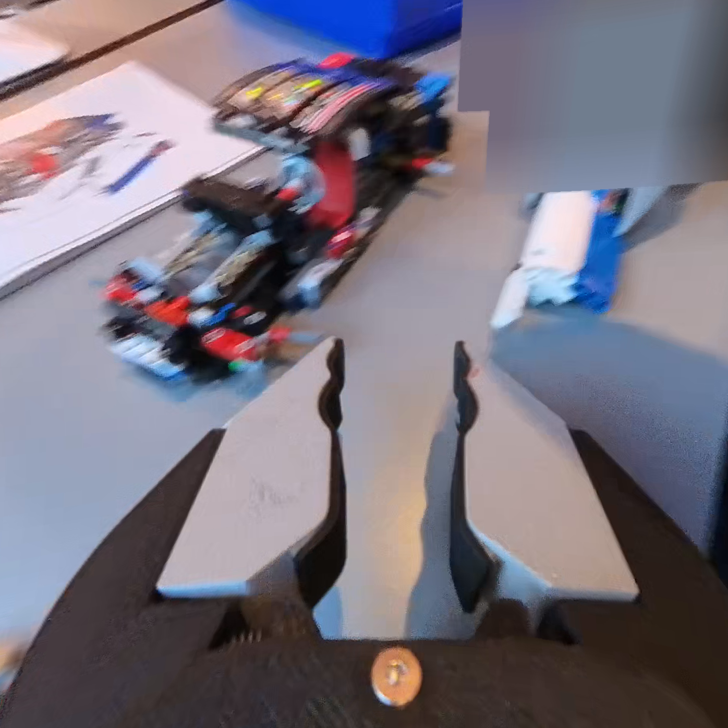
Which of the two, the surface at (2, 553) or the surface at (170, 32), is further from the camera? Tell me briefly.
Farther: the surface at (170, 32)
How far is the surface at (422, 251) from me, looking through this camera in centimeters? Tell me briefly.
That's 25.5 centimeters.
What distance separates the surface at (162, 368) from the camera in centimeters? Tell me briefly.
Roughly 19.4 centimeters from the viewpoint.
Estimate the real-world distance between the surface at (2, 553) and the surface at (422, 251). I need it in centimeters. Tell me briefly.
~24.0 centimeters
